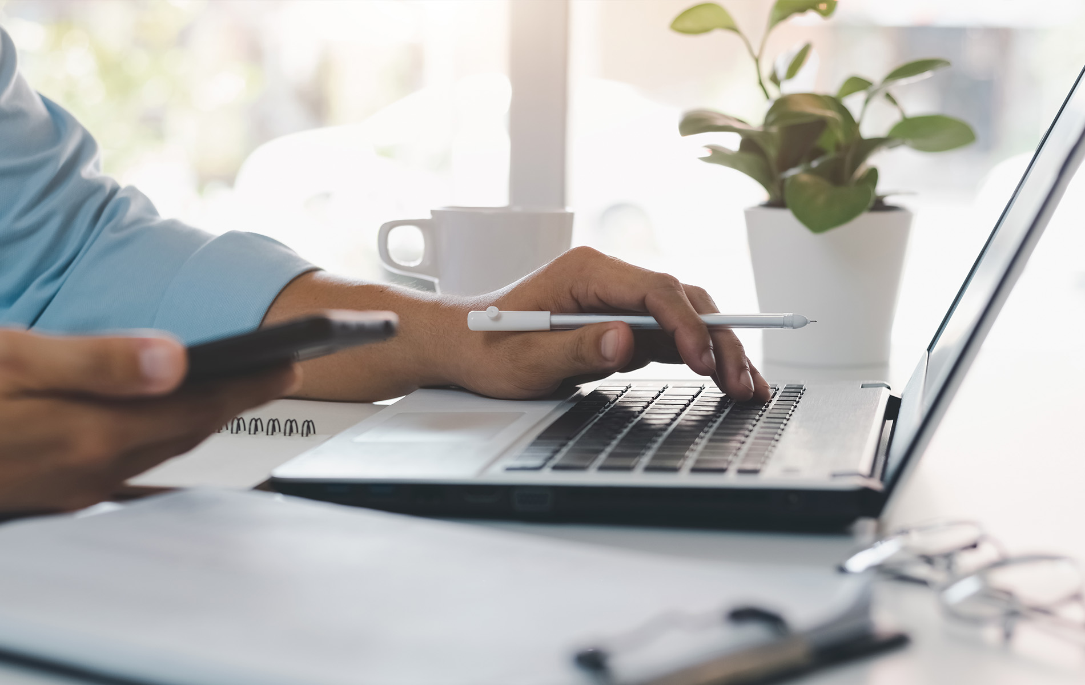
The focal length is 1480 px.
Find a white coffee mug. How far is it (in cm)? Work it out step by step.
Location: (481, 246)
Opposite edges: (381, 259), (572, 233)
Size in the image = √((572 - 381)² + (259 - 233)²) = 193 px
True size ≈ 11.7 cm
Distance = focal length · true size / size in the image = 1480 · 11.7 / 193 = 89.7 cm
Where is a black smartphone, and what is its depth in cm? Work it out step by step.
Location: (289, 342)
Opposite edges: (189, 365), (397, 318)
Size in the image = √((397 - 189)² + (365 - 318)²) = 213 px
True size ≈ 6.7 cm
Distance = focal length · true size / size in the image = 1480 · 6.7 / 213 = 46.6 cm
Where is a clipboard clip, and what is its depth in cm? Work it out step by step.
Location: (675, 622)
Opposite edges: (573, 657), (775, 611)
Size in the image = √((775 - 573)² + (657 - 611)²) = 207 px
True size ≈ 5.8 cm
Distance = focal length · true size / size in the image = 1480 · 5.8 / 207 = 41.5 cm
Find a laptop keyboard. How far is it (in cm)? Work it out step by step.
Location: (661, 430)
Opposite edges: (505, 465), (789, 417)
Size in the image = √((789 - 505)² + (465 - 417)²) = 288 px
True size ≈ 11.8 cm
Distance = focal length · true size / size in the image = 1480 · 11.8 / 288 = 60.6 cm
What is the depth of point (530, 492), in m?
0.539
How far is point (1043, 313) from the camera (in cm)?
122.8
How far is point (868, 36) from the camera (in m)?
1.213
